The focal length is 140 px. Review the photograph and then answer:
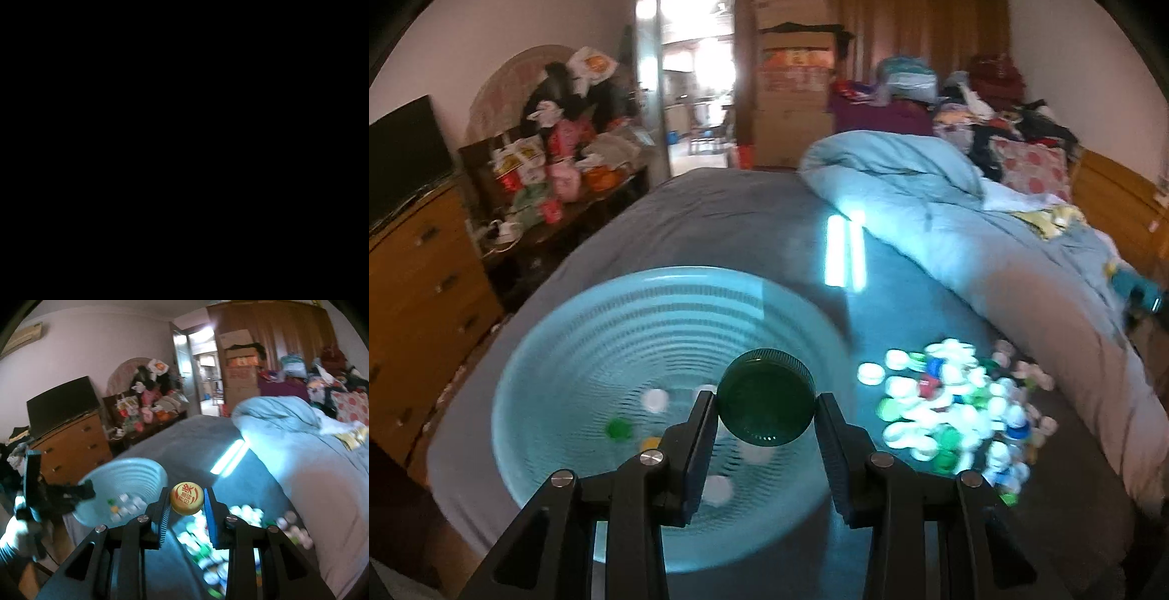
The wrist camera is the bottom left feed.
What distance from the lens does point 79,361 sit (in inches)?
42.24

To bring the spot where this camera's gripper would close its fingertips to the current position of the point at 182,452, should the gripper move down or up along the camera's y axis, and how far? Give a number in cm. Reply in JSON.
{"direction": "up", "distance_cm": 5.7}

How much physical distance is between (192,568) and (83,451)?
131.7cm

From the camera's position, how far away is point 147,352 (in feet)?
5.929

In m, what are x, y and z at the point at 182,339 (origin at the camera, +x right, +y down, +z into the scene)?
(-0.029, -2.324, 2.115)

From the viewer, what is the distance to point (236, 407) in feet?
2.978

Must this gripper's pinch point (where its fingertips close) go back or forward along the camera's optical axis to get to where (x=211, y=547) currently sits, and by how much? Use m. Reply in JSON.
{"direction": "forward", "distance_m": 0.154}

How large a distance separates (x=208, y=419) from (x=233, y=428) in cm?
32.5

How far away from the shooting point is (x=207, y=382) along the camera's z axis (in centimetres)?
438.4

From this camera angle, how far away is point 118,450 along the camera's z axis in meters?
1.514

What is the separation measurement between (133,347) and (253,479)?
2329 mm

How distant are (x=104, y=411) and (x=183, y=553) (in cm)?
172.9

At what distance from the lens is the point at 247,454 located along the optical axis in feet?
2.189

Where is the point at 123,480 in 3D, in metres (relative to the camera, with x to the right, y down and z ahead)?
(-0.253, 0.103, 0.553)

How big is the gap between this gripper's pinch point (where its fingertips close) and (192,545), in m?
0.260

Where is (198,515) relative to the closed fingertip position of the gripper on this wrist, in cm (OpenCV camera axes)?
(4.2, 14.6, 27.6)

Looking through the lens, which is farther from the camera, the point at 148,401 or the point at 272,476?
the point at 148,401

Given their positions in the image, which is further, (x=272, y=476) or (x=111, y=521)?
(x=272, y=476)

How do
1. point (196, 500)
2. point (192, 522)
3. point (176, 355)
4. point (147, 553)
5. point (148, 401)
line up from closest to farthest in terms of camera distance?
point (196, 500) < point (147, 553) < point (192, 522) < point (148, 401) < point (176, 355)

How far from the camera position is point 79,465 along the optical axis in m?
1.076

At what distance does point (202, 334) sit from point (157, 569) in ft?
15.445

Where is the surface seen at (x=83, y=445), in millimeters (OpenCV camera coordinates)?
(-944, -100, 1082)

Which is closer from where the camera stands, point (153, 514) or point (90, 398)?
point (153, 514)

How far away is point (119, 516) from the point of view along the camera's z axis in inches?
16.26

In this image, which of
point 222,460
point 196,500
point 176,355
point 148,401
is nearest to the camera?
point 196,500

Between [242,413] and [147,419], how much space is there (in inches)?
47.94

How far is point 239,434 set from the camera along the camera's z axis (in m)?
0.871
